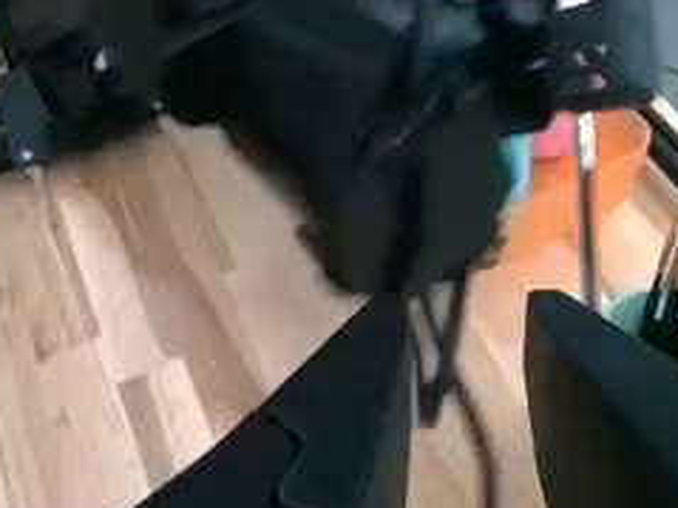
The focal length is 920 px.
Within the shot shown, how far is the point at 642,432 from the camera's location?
0.070 metres

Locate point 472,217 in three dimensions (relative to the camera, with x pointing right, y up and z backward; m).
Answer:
(0.039, 0.011, -0.264)

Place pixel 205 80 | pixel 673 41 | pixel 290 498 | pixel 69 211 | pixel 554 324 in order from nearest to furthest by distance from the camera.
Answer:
pixel 290 498 < pixel 554 324 < pixel 205 80 < pixel 69 211 < pixel 673 41

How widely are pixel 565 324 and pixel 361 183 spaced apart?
5.72 inches

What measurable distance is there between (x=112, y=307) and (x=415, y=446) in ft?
0.762

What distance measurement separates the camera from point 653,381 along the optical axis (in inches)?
3.13

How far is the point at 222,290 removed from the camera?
2.109ft

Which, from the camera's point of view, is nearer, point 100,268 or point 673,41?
point 100,268

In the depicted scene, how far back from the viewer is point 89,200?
704mm

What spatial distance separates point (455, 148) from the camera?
0.247 m

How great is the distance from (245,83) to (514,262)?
0.397 m

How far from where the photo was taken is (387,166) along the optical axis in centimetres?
23.6

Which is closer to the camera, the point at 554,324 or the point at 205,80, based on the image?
the point at 554,324

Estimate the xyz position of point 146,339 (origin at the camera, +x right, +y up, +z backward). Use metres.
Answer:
(-0.127, -0.055, -0.627)

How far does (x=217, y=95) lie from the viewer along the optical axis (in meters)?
0.276

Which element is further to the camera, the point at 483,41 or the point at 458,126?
the point at 483,41

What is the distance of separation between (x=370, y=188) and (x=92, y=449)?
407 mm

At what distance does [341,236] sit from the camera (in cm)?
24.4

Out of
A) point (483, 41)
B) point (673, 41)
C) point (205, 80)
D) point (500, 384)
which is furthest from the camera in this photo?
point (673, 41)

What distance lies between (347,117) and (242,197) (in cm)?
46.2

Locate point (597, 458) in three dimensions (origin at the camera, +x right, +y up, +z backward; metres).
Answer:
(0.023, -0.018, -0.080)

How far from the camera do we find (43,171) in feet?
2.378

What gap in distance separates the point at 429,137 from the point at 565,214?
397mm
